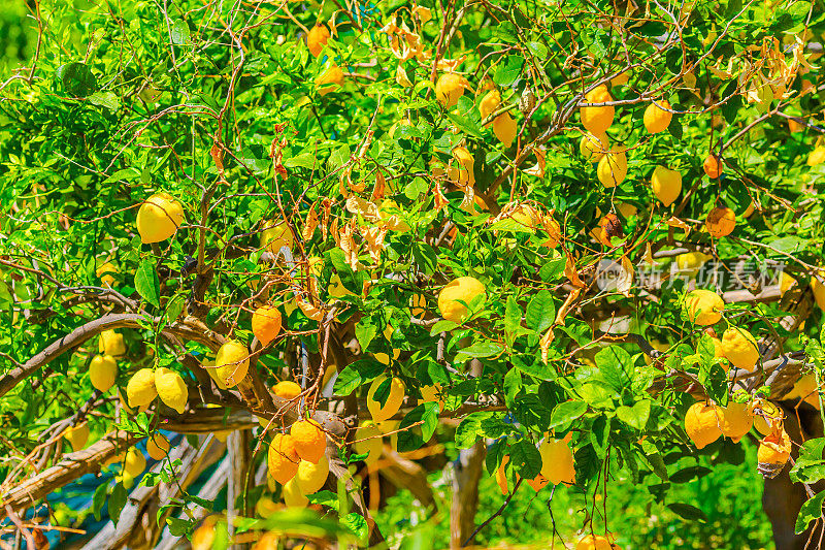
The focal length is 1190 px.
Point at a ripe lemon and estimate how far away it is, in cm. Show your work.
Location: (458, 294)
Endpoints: (441, 316), (476, 279)
Apparent size = √((476 - 441)² + (316 - 279)²) = 51 px
Physical size ≈ 8.3 cm
Distance = focal length × physical size / apparent size = 1190 × 8.3 / 51 = 193.7 cm
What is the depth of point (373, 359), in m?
2.069
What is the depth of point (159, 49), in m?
2.390
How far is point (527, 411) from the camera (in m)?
1.912
